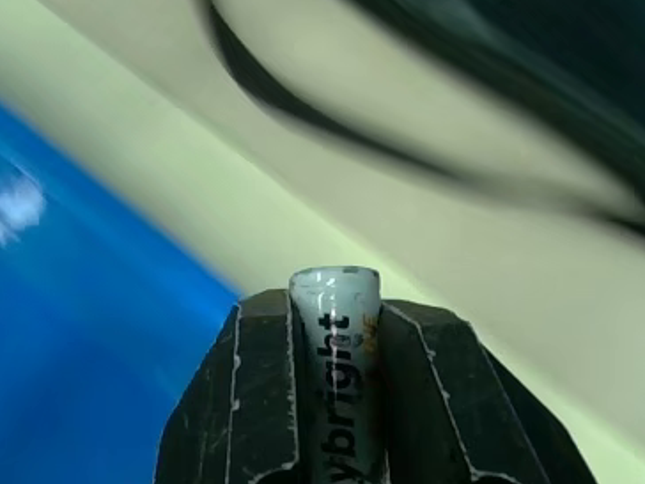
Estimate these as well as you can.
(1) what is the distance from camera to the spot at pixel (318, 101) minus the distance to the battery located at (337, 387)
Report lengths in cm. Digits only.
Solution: 17.6
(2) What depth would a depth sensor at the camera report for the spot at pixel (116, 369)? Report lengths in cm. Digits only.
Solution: 18.5
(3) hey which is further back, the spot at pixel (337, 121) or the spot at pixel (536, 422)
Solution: spot at pixel (337, 121)
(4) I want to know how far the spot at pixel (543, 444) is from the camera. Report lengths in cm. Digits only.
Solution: 6.8
